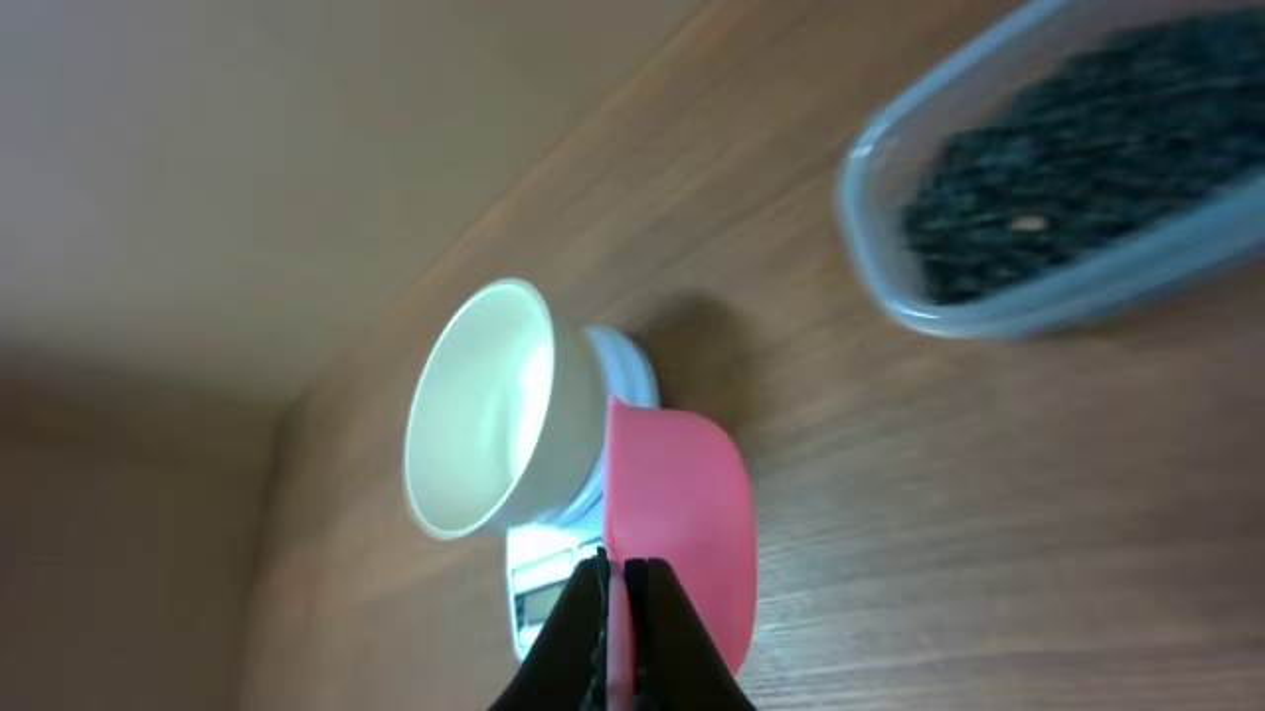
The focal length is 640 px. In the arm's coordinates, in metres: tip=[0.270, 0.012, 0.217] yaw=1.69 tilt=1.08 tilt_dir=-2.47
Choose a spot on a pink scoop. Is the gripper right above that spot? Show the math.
Pink scoop: pixel (678, 486)
Where the gripper would land: (1046, 619)
Error right in the picture ≈ -0.017 m
Error up in the picture ≈ 0.023 m
Picture right, in the arm's axes = (cos(yaw), sin(yaw)) = (cos(1.69), sin(1.69)) = (-0.119, 0.993)
Picture up, in the arm's axes = (-sin(yaw), cos(yaw)) = (-0.993, -0.119)
Move = error right · picture right + error up · picture up = -0.017 · (-0.119, 0.993) + 0.023 · (-0.993, -0.119) = (-0.021, -0.020) m
Target = tip + move = (0.270, 0.012) + (-0.021, -0.020) = (0.249, -0.008) m
Distance to move = √((-0.021)² + (-0.020)²) = 0.029 m
Lined up (within 0.02 m)? 0.029 ≥ 0.02, so no
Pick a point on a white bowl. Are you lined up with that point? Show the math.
White bowl: pixel (506, 415)
Where the gripper would land: (1046, 619)
Error right in the picture ≈ -0.320 m
Error up in the picture ≈ 0.148 m
Picture right, in the arm's axes = (cos(yaw), sin(yaw)) = (cos(1.69), sin(1.69)) = (-0.119, 0.993)
Picture up, in the arm's axes = (-sin(yaw), cos(yaw)) = (-0.993, -0.119)
Move = error right · picture right + error up · picture up = -0.320 · (-0.119, 0.993) + 0.148 · (-0.993, -0.119) = (-0.109, -0.335) m
Target = tip + move = (0.270, 0.012) + (-0.109, -0.335) = (0.161, -0.323) m
Distance to move = √((-0.109)² + (-0.335)²) = 0.352 m
Lined up (within 0.02 m)? 0.352 ≥ 0.02, so no
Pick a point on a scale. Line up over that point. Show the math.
Scale: pixel (556, 542)
Where the gripper would land: (1046, 619)
Error right in the picture ≈ -0.277 m
Error up in the picture ≈ 0.053 m
Picture right, in the arm's axes = (cos(yaw), sin(yaw)) = (cos(1.69), sin(1.69)) = (-0.119, 0.993)
Picture up, in the arm's axes = (-sin(yaw), cos(yaw)) = (-0.993, -0.119)
Move = error right · picture right + error up · picture up = -0.277 · (-0.119, 0.993) + 0.053 · (-0.993, -0.119) = (-0.020, -0.281) m
Target = tip + move = (0.270, 0.012) + (-0.020, -0.281) = (0.250, -0.269) m
Distance to move = √((-0.020)² + (-0.281)²) = 0.282 m
Already lined up (within 0.02 m)? 0.282 ≥ 0.02, so no
